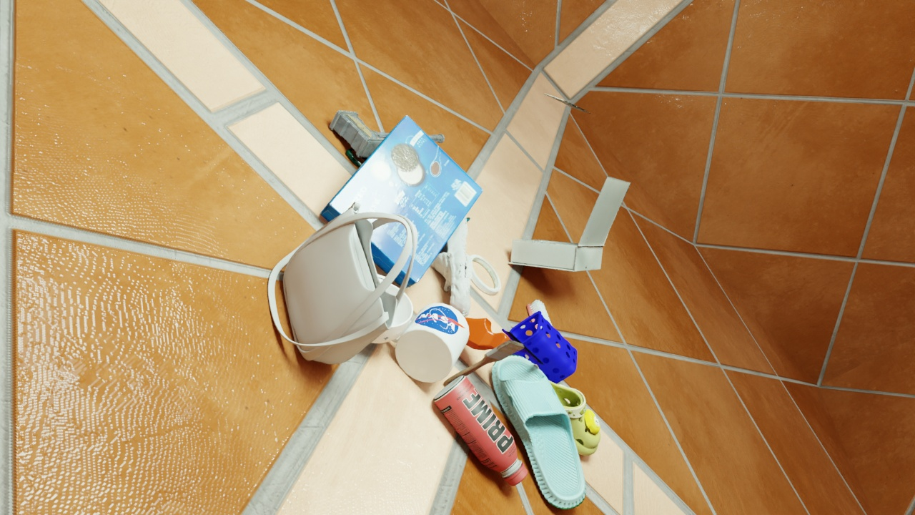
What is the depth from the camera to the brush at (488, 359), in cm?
101.8
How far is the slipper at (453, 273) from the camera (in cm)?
123.1
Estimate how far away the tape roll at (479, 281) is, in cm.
135.2
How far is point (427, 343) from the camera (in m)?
0.97
